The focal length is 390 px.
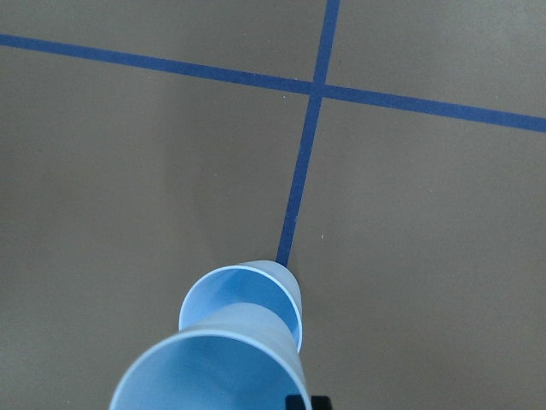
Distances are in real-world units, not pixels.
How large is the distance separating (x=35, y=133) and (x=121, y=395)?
0.281 metres

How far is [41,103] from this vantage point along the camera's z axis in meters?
0.351

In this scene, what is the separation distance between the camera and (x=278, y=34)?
0.311 m

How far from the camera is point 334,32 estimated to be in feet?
0.996

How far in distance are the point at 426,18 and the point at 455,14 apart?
0.021 m

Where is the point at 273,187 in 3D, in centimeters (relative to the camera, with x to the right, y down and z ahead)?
(0.0, -1.3, 31.5)

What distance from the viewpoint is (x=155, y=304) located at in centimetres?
33.6

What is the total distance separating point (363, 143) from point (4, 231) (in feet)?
1.082

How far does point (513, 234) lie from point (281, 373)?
0.650 ft

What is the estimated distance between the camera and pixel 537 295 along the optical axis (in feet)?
0.932

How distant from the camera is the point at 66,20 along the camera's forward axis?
345 mm

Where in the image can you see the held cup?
(217, 372)

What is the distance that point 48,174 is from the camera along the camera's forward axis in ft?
1.154

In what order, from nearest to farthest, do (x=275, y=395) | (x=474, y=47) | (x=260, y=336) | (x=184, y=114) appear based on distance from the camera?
1. (x=260, y=336)
2. (x=275, y=395)
3. (x=474, y=47)
4. (x=184, y=114)

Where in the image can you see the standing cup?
(248, 294)

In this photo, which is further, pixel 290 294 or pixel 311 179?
pixel 311 179

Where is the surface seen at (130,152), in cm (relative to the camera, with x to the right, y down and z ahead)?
(-12.2, -4.4, 33.7)

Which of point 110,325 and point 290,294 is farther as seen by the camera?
point 110,325

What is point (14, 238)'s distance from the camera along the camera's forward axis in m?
0.360
